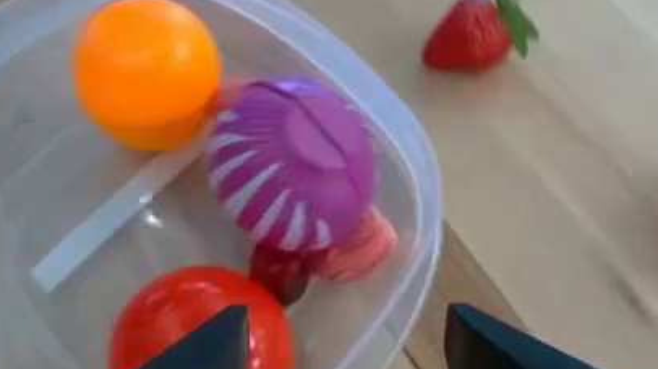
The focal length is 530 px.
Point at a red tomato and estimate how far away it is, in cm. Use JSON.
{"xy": [162, 311], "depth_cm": 14.4}
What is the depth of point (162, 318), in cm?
14.3
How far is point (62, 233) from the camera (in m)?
0.21
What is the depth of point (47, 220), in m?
0.21
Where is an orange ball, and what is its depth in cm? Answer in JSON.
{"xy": [148, 68], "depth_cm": 17.0}
